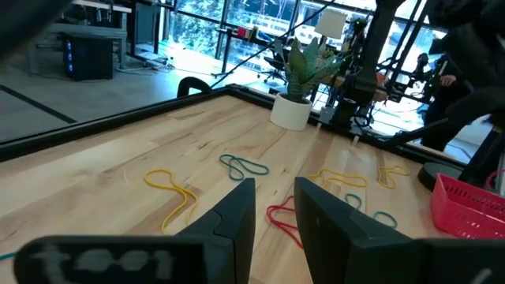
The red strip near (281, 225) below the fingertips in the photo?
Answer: Yes
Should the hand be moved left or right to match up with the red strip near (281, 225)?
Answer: Right
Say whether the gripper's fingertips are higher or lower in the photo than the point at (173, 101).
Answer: Lower
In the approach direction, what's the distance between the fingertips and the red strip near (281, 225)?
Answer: Around 0.184m
